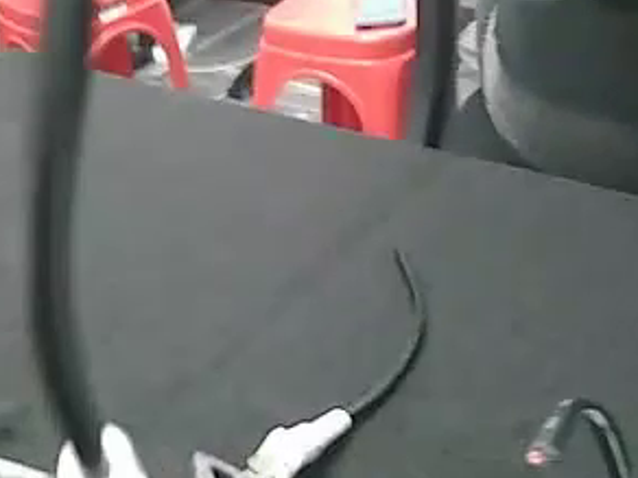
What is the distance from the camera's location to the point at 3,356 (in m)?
0.419

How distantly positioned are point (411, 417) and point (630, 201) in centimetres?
15.7

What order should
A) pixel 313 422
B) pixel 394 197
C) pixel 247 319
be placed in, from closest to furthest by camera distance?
pixel 313 422 → pixel 247 319 → pixel 394 197

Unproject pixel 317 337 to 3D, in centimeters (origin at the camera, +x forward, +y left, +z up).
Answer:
(41.0, 0.0, -4.0)

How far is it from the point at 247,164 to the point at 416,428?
0.661ft

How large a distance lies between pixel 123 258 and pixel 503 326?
0.178 meters

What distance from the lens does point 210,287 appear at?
0.443m

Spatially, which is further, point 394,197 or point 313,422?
point 394,197

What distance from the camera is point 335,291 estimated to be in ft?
1.418

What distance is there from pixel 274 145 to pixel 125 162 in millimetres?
81

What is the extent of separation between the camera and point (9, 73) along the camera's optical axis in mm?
639

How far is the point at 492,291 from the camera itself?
423 mm

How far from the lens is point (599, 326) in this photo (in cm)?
40.0

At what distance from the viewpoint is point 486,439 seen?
359 millimetres

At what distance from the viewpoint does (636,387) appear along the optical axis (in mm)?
373

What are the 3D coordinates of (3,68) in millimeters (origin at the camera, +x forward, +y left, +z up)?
(646, 208, 113)

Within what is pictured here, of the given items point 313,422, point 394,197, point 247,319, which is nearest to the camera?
point 313,422

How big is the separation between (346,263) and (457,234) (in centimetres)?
5.1

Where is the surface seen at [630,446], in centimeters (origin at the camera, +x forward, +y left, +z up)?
(35.2, -10.5, -7.1)

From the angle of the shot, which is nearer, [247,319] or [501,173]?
[247,319]

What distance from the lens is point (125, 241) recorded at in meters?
0.478

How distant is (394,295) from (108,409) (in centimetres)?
12.9
